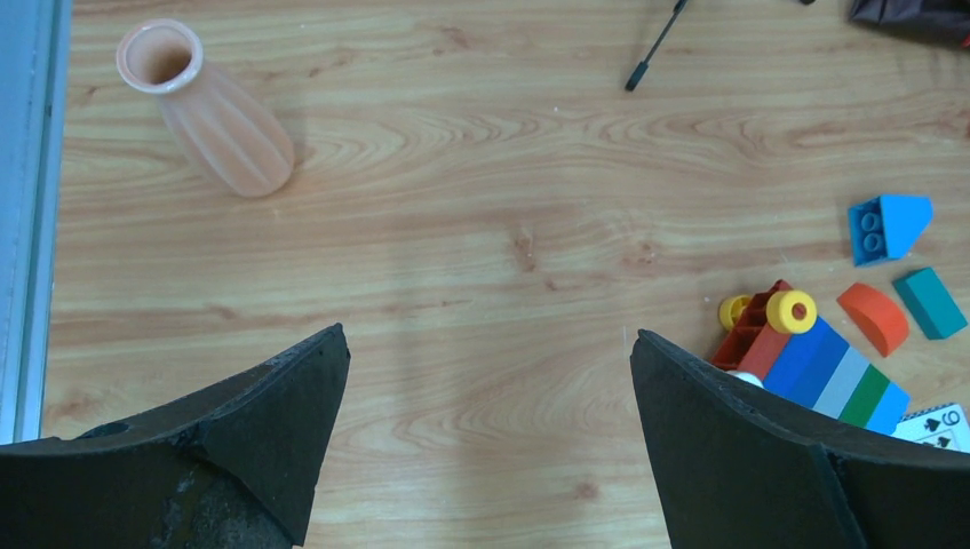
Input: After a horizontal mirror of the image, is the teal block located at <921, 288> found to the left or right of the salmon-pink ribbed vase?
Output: Left.
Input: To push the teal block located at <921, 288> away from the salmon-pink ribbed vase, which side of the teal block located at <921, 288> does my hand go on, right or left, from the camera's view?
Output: Left.
